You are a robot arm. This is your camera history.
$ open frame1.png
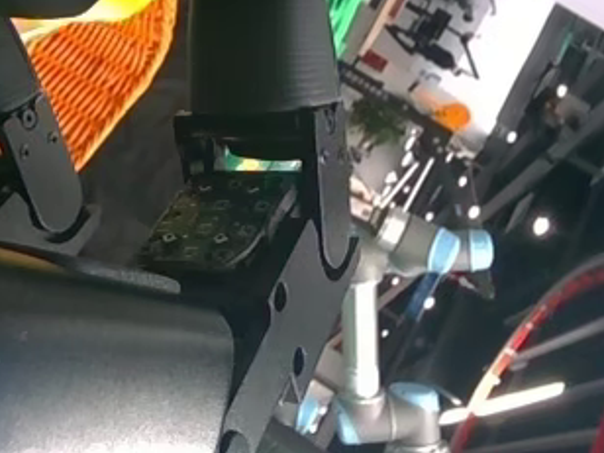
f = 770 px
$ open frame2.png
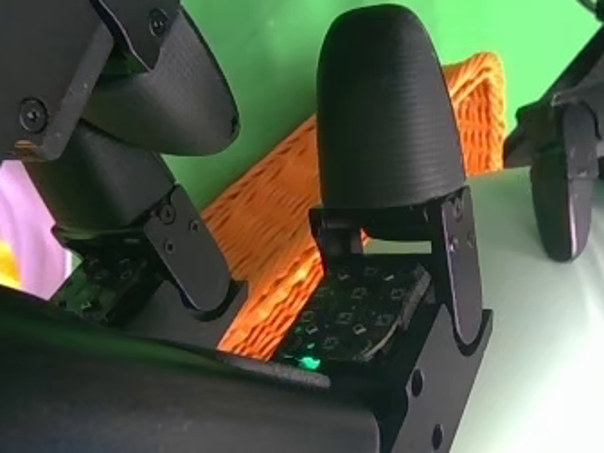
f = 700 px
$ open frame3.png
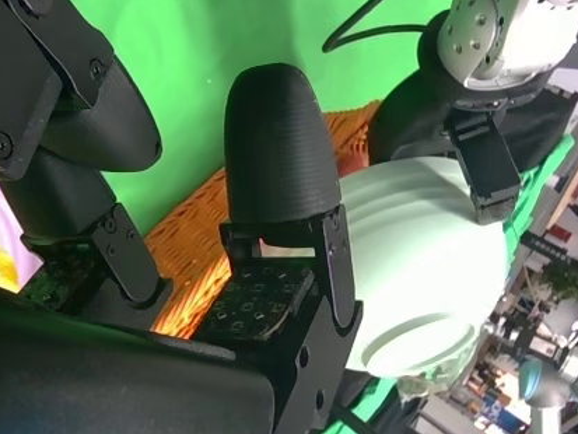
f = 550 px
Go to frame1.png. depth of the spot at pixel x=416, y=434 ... 6.1 feet
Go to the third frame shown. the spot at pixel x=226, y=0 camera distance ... 1.2 feet
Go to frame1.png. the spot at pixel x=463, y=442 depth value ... 18.4 feet
